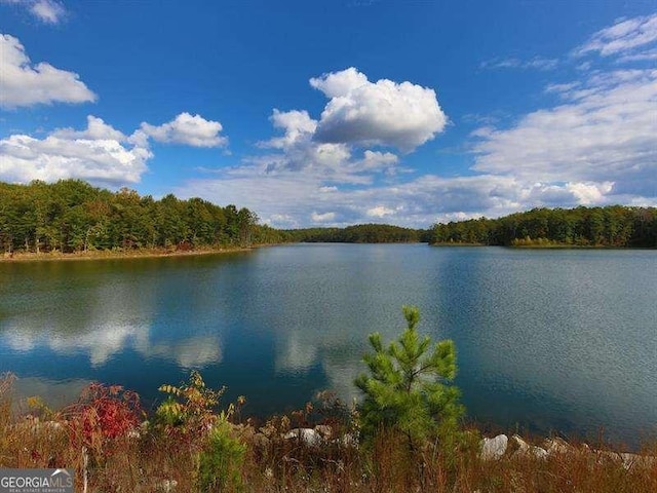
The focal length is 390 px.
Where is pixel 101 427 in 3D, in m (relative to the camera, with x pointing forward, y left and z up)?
(5.27, 3.10, -2.47)

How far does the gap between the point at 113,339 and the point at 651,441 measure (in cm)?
2115

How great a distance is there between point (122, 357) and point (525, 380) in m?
16.1

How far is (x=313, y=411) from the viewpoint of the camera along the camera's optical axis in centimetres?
1171

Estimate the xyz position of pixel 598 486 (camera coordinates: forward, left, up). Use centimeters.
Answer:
(398, -279, -247)

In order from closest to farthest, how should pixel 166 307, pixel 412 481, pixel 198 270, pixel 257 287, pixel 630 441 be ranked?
pixel 412 481 → pixel 630 441 → pixel 166 307 → pixel 257 287 → pixel 198 270

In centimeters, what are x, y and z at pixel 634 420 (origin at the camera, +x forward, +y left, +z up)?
(1097, -871, -495)

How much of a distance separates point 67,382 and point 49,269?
48322 mm

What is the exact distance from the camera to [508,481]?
4.64m

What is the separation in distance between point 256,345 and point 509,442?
12.3 m

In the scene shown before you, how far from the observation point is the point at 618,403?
39.3ft

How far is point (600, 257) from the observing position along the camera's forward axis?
7662 cm

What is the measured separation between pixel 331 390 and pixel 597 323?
704 inches

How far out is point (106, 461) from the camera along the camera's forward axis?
537 centimetres

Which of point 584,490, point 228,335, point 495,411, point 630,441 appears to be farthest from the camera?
point 228,335

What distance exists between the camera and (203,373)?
1477 centimetres

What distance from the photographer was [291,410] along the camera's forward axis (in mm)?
11773

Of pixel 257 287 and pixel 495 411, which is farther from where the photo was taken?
pixel 257 287

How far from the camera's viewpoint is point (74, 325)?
22141mm

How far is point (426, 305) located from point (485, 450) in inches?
827

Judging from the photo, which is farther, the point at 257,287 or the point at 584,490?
the point at 257,287

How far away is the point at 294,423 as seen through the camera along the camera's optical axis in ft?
35.3

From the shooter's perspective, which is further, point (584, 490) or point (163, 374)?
point (163, 374)
